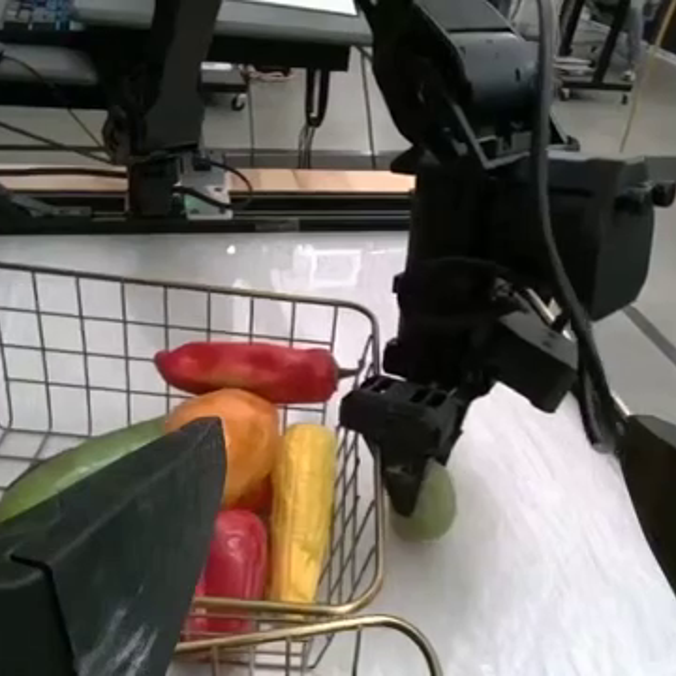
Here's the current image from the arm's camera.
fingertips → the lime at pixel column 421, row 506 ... 306 mm
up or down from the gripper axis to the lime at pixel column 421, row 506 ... down
